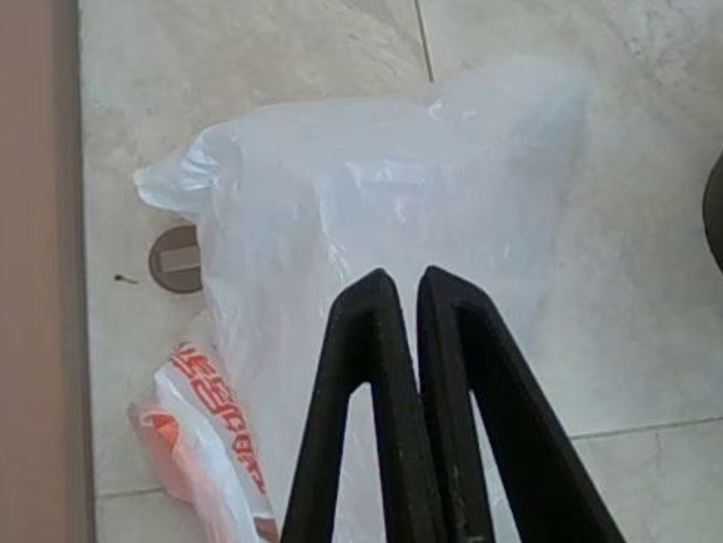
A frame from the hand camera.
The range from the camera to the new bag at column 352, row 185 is 60.1 cm.
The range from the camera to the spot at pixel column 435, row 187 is 63.3 cm.
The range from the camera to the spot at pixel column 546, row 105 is 72.5 cm.
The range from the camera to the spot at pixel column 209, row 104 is 83.5 cm.
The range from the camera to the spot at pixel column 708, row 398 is 72.5 cm.
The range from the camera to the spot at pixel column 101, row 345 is 72.4 cm.
